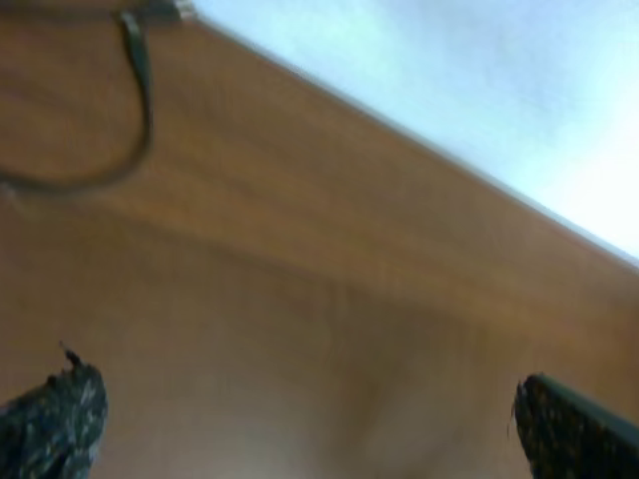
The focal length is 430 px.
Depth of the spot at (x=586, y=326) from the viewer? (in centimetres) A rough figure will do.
Roughly 55cm
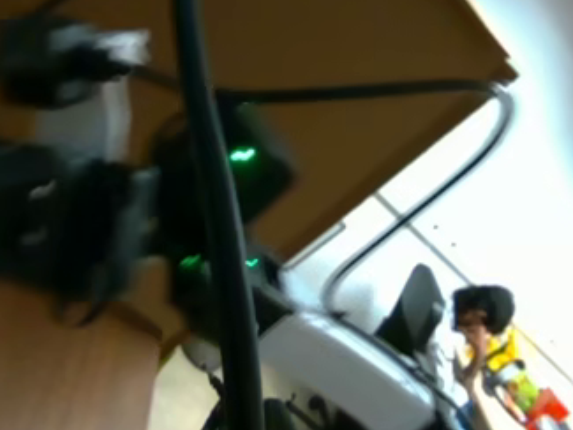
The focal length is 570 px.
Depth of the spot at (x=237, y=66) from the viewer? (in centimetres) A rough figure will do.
Roughly 87cm
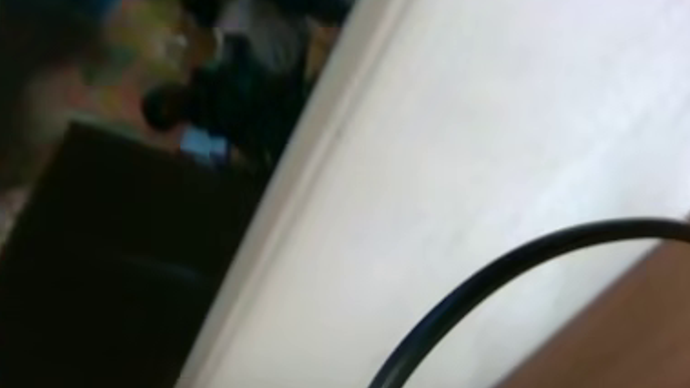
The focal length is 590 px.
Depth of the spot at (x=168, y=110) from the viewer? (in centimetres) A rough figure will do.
Roughly 237cm
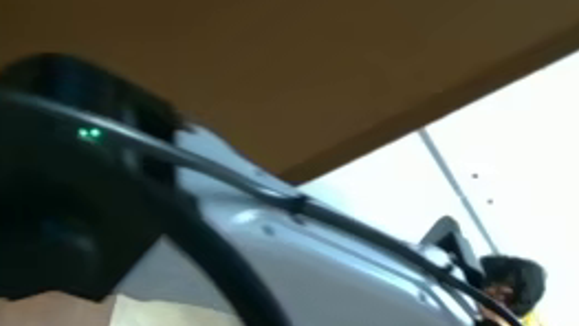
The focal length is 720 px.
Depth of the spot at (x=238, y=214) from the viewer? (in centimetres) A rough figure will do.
Roughly 28cm
